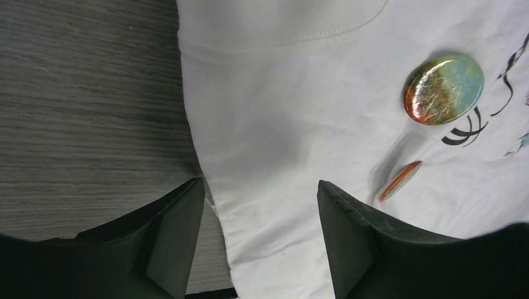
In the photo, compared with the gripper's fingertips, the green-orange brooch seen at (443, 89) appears higher.
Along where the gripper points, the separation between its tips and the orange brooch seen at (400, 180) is 2.8 centimeters.
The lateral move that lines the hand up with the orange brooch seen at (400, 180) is 10.4 centimeters right.
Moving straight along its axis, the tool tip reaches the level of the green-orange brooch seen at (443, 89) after 4.8 centimeters.
